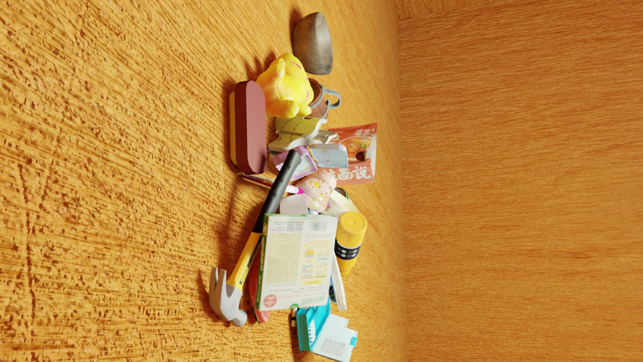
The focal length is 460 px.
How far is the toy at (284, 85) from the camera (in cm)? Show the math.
Edge pixels: (283, 53), (304, 116)
Real size across the view: about 14.4 cm
Size in pixels = sqrt((304 - 283)^2 + (116 - 53)^2) = 66 px
Distance = focal length * real size / size in pixels = 460 * 14.4 / 66 = 100.4 cm
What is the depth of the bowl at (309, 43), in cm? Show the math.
Edge pixels: (309, 14), (319, 75)
Real size across the view: about 16.5 cm
Size in pixels = sqrt((319 - 309)^2 + (75 - 14)^2) = 62 px
Distance = focal length * real size / size in pixels = 460 * 16.5 / 62 = 122.4 cm
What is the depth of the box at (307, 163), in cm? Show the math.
Edge pixels: (275, 167), (346, 149)
Real size across the view: about 15.7 cm
Size in pixels = sqrt((346 - 275)^2 + (167 - 149)^2) = 73 px
Distance = focal length * real size / size in pixels = 460 * 15.7 / 73 = 98.9 cm
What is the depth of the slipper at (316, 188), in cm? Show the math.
Edge pixels: (304, 198), (336, 180)
Real size across the view: about 9.3 cm
Size in pixels = sqrt((336 - 304)^2 + (198 - 180)^2) = 37 px
Distance = focal length * real size / size in pixels = 460 * 9.3 / 37 = 115.6 cm
